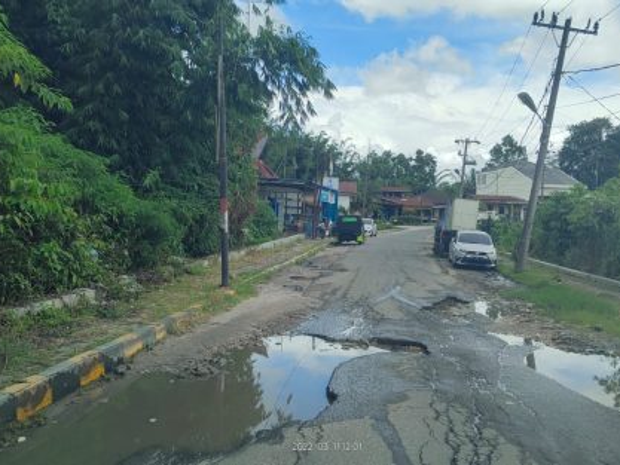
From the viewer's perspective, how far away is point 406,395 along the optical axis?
20.8 ft

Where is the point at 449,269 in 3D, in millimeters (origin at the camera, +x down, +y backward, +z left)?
(1417, -24083, -5325)

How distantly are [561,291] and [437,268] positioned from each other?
8751mm

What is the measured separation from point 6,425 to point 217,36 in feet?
38.5

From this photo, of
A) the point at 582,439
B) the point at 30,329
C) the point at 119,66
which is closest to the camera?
the point at 582,439

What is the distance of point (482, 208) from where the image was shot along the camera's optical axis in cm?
6517

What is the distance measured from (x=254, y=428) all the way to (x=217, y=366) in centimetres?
248

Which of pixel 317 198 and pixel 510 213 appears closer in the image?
pixel 317 198

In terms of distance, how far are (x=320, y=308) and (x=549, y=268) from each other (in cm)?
1610

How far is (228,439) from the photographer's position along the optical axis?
5.16 meters

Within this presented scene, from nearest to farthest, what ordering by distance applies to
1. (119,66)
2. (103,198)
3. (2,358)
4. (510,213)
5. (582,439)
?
(582,439)
(2,358)
(103,198)
(119,66)
(510,213)

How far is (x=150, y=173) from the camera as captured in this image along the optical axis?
594 inches

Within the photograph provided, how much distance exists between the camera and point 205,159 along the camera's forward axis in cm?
1710

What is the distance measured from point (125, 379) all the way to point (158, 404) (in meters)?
1.12

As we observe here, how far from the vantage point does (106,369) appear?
7319 mm

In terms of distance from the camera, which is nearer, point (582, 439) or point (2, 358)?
point (582, 439)

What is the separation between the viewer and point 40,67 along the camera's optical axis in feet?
25.7

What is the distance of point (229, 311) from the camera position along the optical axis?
11.8m

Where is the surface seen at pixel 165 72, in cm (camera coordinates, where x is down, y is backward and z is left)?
(-371, -1480, 333)

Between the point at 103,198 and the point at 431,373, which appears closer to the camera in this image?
the point at 431,373

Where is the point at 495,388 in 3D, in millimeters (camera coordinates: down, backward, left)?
(1674, -6769, -1994)

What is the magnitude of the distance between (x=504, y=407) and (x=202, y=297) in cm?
755

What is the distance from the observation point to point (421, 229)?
79.5 meters
